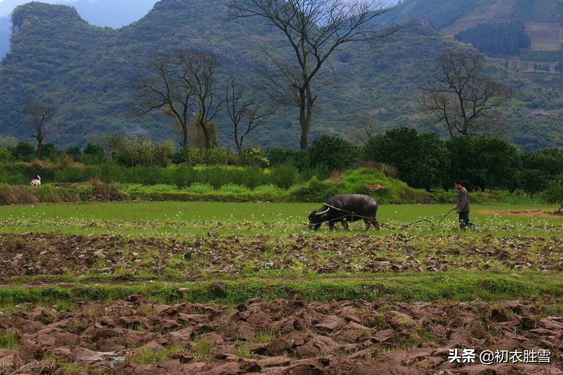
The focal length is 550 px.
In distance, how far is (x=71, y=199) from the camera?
93.8ft

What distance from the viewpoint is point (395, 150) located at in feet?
124

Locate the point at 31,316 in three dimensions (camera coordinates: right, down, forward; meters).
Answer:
(-3.39, 1.76, 7.44)

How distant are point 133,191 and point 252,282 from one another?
23121 mm

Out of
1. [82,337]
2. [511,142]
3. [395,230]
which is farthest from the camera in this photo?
[511,142]

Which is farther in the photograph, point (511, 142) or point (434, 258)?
point (511, 142)

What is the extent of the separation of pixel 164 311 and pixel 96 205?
63.5 feet

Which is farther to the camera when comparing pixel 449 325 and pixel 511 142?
pixel 511 142

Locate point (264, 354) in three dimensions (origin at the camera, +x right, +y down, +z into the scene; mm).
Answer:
(-190, 1906, 6262)

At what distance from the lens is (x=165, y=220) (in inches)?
757

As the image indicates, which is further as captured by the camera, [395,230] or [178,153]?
[178,153]

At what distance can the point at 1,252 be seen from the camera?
37.7 ft

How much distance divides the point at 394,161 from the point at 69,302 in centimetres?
3141

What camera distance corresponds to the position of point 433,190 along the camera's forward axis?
129ft

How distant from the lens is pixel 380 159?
38312 mm

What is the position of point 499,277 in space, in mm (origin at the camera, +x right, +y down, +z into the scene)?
(3860, 1600, 9703)

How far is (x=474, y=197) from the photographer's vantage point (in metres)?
37.5

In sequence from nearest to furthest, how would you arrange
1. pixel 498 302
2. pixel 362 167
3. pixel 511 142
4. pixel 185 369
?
pixel 185 369
pixel 498 302
pixel 362 167
pixel 511 142

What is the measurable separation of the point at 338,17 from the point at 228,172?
18.7 metres

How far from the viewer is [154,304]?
823 cm

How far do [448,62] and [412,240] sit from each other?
166 ft

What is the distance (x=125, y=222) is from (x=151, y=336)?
12.4m

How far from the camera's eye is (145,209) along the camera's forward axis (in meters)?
23.5
